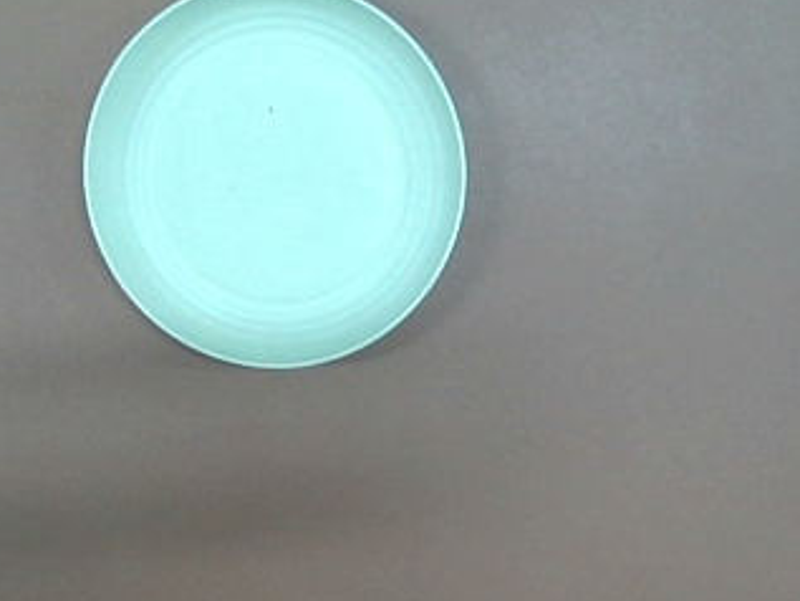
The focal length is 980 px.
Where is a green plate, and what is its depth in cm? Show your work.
Pixel: (273, 135)
Opposite edges: (105, 257), (443, 87)
Size in the image = √((443 − 105)² + (257 − 87)²) = 378 px
True size ≈ 22.3 cm
Depth = focal length × true size ÷ size in the image = 980 × 22.3 ÷ 378 = 57.8 cm
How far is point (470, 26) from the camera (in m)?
0.573
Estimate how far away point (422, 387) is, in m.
0.617
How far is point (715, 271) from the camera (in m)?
0.596
